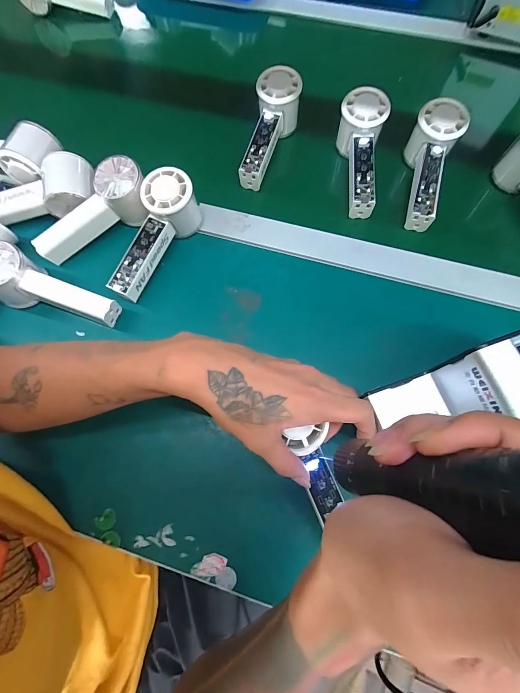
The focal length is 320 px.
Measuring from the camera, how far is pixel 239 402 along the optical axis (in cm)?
22.7

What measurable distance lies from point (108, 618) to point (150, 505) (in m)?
0.17

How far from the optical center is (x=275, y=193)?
600 mm

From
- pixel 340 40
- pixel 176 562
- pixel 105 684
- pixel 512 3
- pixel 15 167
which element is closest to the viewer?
pixel 176 562

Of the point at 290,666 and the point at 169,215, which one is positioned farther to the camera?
the point at 169,215

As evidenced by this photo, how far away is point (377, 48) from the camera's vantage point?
560 millimetres

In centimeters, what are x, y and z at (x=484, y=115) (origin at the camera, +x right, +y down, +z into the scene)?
(40.0, -41.2, 57.2)

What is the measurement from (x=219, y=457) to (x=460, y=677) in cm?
25.7

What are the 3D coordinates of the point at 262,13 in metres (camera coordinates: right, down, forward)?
(0.004, -0.578, 0.556)

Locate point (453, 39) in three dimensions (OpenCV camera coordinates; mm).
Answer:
(311, -493, 516)

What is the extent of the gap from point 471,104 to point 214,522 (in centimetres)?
76.9

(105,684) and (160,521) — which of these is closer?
(160,521)

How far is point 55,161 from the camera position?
38.5 centimetres

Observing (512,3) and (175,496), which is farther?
(512,3)

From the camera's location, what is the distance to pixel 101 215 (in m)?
0.37

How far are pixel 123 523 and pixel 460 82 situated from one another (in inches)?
32.09

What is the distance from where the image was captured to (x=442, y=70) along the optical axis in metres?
0.56

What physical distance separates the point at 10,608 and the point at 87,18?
2.738 ft

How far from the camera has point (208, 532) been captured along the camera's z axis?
0.30 m

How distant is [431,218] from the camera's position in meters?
0.37

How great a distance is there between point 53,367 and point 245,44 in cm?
72.2

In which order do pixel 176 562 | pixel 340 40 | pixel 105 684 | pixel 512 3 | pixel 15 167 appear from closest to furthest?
pixel 176 562 → pixel 105 684 → pixel 15 167 → pixel 512 3 → pixel 340 40

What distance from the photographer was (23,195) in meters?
0.39
